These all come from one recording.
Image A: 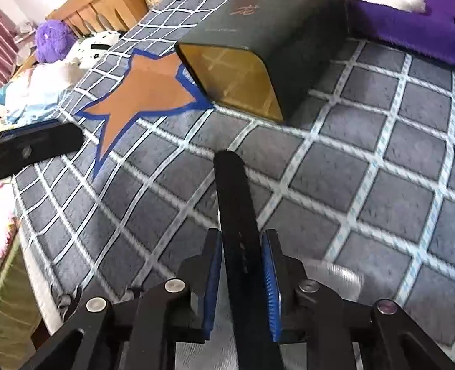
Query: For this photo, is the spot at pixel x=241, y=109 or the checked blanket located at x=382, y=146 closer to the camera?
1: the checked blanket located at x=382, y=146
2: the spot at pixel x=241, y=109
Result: 1
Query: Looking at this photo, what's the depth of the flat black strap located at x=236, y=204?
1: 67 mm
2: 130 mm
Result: 2
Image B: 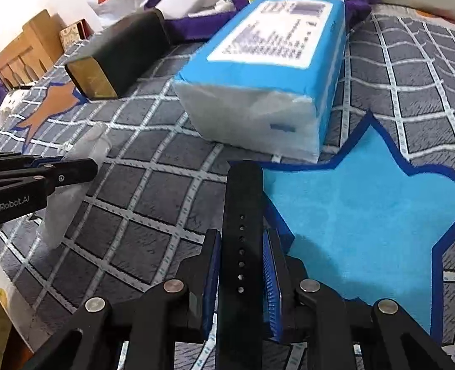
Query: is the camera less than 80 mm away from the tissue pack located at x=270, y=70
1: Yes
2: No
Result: 2
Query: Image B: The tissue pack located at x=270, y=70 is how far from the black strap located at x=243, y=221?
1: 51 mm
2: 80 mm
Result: 2
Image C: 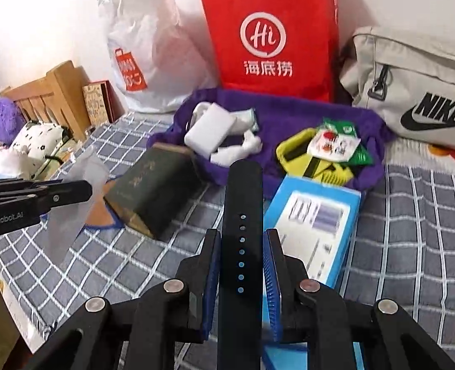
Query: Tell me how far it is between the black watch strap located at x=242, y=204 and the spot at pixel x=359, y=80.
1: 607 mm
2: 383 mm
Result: 2
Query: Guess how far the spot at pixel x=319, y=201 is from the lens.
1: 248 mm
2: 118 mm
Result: 1
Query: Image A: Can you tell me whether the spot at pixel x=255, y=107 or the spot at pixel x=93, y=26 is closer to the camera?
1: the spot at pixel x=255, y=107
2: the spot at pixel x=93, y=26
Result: 1
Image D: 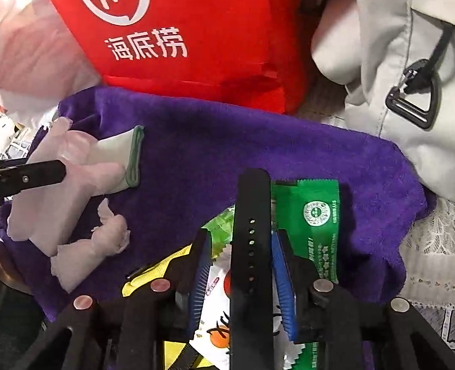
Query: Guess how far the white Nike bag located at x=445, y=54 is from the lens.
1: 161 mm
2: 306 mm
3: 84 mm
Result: 3
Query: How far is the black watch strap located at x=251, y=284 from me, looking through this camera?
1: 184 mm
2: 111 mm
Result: 2
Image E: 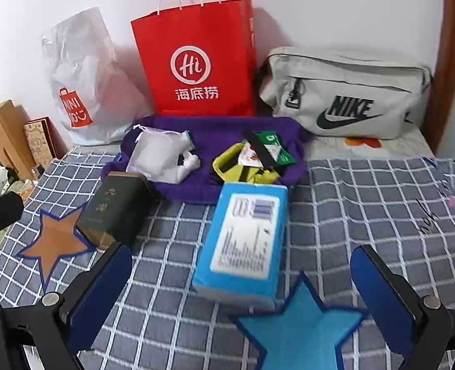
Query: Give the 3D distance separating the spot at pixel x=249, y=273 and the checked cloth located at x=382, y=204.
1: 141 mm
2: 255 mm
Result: 2
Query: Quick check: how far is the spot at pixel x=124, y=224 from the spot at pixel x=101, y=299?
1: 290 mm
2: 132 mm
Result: 1
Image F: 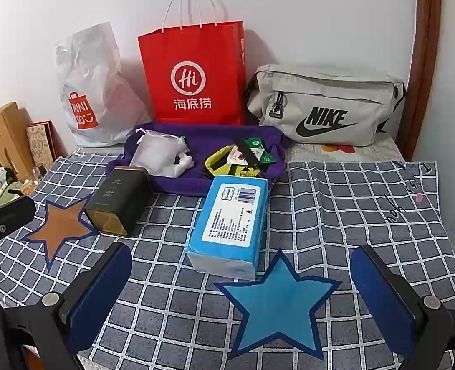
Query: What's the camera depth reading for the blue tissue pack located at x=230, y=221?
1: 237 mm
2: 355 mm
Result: 2
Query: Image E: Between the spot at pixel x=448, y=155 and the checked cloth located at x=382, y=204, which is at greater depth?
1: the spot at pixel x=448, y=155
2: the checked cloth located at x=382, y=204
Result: 1
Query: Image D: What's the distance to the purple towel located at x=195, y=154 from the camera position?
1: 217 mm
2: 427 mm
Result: 1
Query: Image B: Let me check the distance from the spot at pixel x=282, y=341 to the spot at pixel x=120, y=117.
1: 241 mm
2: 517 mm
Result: 1
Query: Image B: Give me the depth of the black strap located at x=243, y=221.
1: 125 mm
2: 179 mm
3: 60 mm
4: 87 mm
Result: 1
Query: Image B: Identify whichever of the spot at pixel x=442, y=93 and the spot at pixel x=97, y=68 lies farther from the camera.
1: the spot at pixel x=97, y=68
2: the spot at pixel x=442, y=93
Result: 1
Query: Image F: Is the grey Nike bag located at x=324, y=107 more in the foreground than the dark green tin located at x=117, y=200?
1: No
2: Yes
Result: 1
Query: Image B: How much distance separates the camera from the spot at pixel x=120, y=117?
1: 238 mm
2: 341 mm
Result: 1
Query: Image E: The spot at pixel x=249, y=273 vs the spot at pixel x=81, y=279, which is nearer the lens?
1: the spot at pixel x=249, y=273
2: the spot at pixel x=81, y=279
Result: 2
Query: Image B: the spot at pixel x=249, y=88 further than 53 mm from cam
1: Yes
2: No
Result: 1
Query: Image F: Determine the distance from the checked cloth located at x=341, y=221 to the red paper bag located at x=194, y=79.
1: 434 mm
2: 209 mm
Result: 1
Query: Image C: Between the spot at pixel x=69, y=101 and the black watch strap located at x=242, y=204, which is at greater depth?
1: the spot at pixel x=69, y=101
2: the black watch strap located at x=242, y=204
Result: 1
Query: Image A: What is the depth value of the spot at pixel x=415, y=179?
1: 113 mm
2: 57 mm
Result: 1
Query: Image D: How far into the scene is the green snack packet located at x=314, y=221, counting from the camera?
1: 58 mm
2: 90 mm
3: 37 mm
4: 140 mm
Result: 4
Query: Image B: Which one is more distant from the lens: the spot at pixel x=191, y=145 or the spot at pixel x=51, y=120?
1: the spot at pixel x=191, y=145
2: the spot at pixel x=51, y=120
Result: 2
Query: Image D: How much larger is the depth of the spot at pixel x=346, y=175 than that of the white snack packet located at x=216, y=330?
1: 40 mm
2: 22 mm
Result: 1
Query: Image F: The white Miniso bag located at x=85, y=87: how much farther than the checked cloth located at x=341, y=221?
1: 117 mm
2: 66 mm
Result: 1
